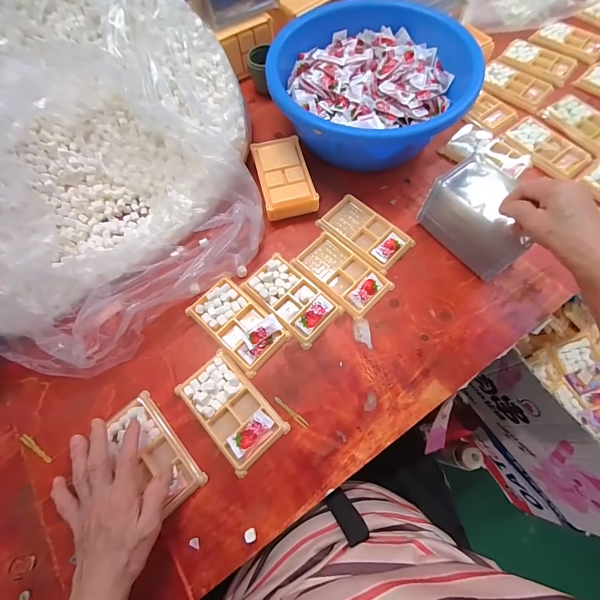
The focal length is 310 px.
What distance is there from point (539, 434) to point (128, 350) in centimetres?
73.7

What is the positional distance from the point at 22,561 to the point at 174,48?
2.282ft

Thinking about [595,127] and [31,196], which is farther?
[595,127]

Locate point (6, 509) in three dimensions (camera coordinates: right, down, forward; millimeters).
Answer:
(-352, 250, 372)

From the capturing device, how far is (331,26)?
0.542 metres

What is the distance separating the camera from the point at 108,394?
0.421m

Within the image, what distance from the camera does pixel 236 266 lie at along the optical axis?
1.546 ft

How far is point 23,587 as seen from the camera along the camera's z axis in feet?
1.119

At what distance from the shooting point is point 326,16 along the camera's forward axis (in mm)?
528

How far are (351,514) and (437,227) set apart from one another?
1.302 ft

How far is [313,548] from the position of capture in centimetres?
32.5

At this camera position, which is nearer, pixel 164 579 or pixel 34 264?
pixel 164 579

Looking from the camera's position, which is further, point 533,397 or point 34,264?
point 533,397

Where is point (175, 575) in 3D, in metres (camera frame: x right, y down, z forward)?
(-0.136, 0.301, 0.339)

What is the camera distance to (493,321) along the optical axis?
434 mm

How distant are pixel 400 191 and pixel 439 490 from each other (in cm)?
48.7

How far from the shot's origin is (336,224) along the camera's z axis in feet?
1.668

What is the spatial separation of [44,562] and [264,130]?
2.308 feet

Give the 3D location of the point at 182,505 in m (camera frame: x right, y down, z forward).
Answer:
(-0.138, 0.240, 0.362)

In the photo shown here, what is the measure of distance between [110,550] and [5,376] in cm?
29.9

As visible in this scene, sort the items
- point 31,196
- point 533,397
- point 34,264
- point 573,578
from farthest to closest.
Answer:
1. point 573,578
2. point 533,397
3. point 31,196
4. point 34,264

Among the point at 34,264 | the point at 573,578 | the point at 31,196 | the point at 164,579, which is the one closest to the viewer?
the point at 164,579

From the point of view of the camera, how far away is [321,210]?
1.698 ft
